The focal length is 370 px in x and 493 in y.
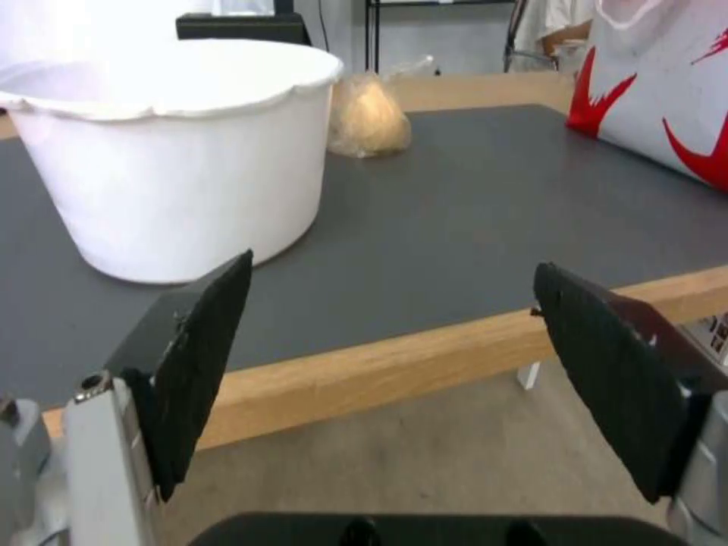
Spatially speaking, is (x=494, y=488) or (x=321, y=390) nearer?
(x=321, y=390)

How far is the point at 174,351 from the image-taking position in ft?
0.270

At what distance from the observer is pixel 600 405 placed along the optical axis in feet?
0.316

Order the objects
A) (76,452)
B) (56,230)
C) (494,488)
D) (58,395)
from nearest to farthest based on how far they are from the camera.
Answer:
(76,452), (58,395), (56,230), (494,488)

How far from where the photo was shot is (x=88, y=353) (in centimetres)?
20.0

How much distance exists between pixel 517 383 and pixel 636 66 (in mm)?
1111

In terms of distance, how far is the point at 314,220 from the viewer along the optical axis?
30.2 centimetres

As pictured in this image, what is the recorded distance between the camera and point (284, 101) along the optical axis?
21.5 centimetres

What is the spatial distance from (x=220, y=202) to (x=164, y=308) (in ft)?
0.432

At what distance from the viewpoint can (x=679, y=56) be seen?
1.173 feet

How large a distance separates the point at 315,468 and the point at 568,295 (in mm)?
1135

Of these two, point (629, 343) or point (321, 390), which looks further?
point (321, 390)

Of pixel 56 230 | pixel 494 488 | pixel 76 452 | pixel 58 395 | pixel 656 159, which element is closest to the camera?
pixel 76 452

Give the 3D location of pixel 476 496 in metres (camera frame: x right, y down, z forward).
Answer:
(0.328, 0.478, 1.073)

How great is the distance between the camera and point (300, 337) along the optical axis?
8.49 inches

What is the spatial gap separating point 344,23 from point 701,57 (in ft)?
8.888

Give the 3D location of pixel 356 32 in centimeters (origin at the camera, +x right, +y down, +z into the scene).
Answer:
(-5.0, -136.3, 274.8)

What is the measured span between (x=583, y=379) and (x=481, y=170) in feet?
1.117

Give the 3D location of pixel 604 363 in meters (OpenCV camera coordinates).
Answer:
(0.062, 0.017, 0.094)

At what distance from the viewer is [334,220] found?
1.051ft

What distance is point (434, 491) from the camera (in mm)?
1085

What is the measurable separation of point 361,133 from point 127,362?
0.357 metres

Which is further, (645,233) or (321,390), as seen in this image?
(645,233)
